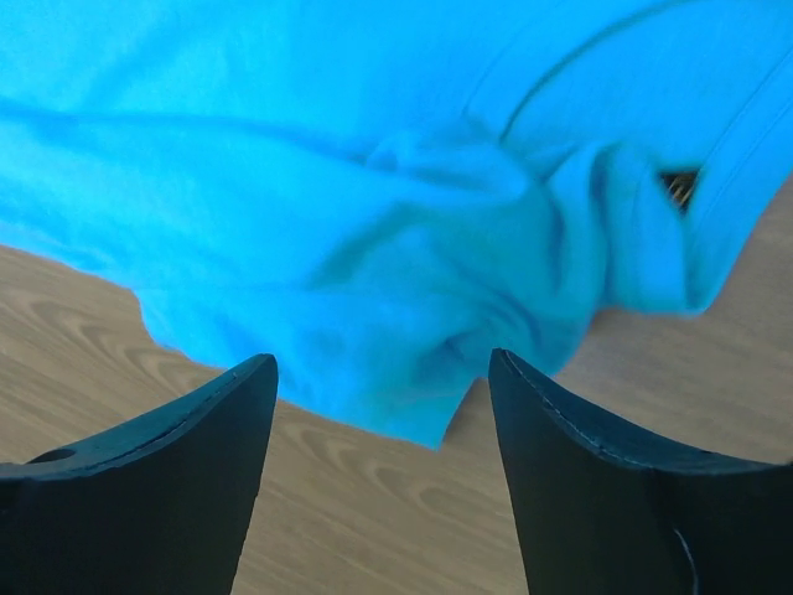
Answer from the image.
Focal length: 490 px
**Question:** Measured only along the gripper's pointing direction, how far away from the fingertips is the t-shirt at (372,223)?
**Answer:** Close to 0.06 meters.

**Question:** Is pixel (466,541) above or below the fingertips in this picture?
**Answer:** Pixel (466,541) appears below the fingertips in the picture.

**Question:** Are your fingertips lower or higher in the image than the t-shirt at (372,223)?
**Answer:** In the image, the fingertips appear lower than the t-shirt at (372,223).

